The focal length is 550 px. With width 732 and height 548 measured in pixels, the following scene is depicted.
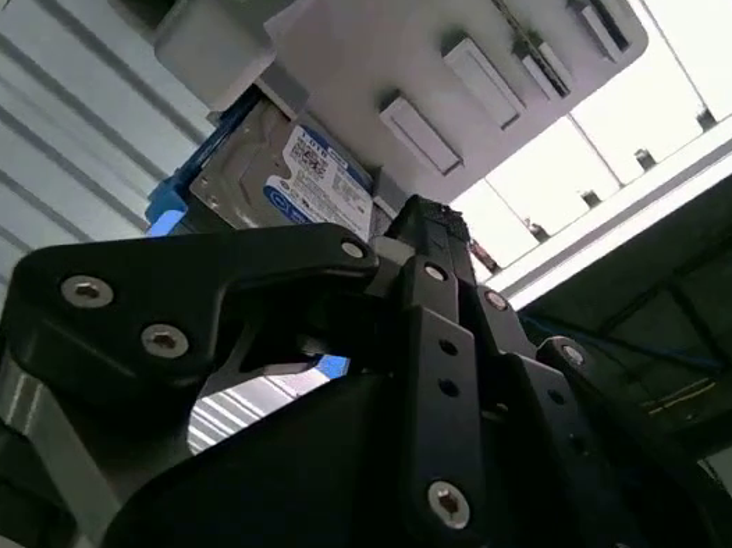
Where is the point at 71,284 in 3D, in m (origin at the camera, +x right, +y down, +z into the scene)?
(-0.038, 0.001, 0.073)

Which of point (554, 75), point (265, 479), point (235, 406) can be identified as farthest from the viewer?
point (235, 406)

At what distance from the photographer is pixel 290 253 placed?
4.01 inches

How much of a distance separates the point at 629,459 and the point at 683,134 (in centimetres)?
29.0

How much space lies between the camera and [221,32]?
17.2 cm

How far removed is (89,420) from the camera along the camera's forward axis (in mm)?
69

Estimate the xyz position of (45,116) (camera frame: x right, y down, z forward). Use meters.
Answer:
(-0.195, -0.096, 0.342)

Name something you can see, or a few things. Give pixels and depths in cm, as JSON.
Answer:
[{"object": "holder", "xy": [369, 31], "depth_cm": 29.4}, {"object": "labelled disk", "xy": [285, 177], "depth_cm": 24.9}]

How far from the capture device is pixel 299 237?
0.352 feet

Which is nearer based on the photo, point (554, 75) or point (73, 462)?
point (73, 462)

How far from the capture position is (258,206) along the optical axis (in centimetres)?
21.6

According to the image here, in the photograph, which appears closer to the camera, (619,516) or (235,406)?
(619,516)

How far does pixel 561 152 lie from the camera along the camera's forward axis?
1.094 ft

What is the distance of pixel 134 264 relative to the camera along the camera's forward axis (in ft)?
0.27

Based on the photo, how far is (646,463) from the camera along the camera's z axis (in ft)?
0.32

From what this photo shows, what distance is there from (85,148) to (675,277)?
1.29 meters

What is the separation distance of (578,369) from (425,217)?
0.198ft
